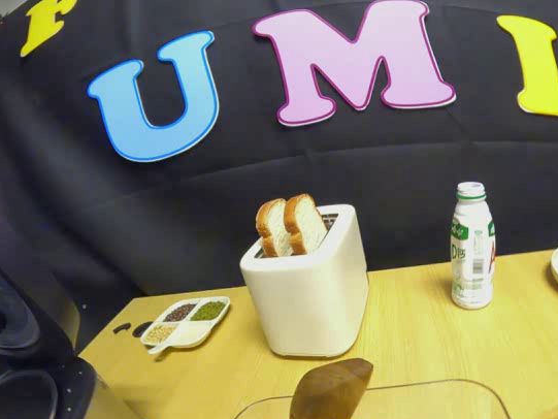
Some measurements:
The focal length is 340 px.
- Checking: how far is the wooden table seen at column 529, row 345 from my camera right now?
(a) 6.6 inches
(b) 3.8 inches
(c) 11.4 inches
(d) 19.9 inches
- c
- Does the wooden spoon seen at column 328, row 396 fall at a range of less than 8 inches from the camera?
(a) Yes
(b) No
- a
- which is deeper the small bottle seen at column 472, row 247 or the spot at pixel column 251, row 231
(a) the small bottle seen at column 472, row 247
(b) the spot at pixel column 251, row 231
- b
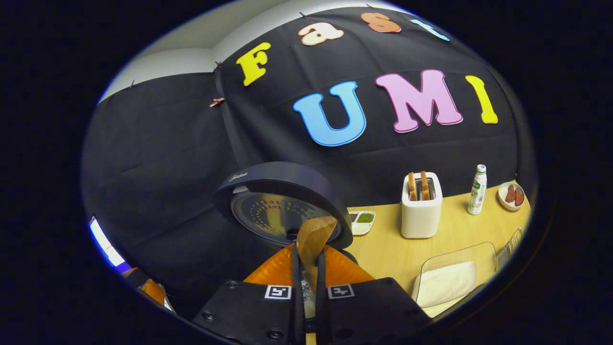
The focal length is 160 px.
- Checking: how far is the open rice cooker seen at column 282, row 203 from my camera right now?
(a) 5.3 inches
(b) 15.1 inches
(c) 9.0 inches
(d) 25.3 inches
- c
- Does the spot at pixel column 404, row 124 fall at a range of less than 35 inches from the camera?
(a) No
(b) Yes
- b
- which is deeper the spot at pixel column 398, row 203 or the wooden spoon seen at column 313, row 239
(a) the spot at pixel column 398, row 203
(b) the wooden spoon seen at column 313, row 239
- a
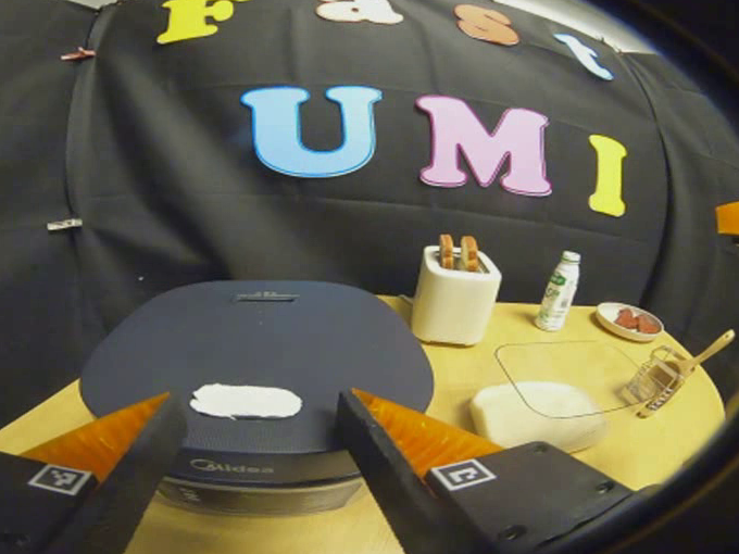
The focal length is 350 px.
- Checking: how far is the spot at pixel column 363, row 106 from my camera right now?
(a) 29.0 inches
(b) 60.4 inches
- a
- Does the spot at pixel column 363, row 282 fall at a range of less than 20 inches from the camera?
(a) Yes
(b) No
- b
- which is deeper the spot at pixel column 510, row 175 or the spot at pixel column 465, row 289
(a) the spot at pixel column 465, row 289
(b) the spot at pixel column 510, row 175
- b
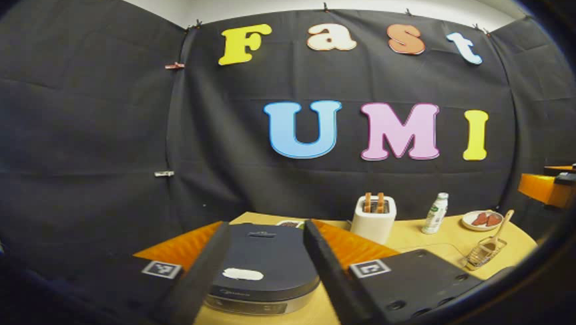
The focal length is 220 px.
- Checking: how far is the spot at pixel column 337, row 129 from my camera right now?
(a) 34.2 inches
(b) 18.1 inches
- a
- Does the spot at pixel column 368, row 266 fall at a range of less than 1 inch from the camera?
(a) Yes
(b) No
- b
